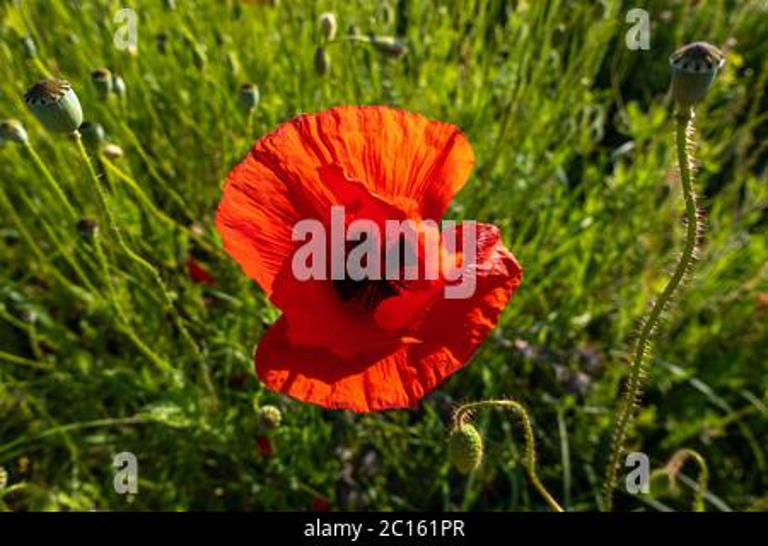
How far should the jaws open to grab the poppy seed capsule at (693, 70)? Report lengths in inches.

0.6 in

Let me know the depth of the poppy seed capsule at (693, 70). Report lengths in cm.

Its depth is about 27.0 cm.

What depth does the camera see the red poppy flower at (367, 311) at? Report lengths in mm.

I'd estimate 324 mm.

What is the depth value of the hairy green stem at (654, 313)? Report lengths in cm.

29.4 cm or so.

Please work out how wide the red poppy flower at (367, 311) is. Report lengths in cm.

I'd put it at 7.7 cm.

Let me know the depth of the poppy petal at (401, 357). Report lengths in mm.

It's 304 mm away.

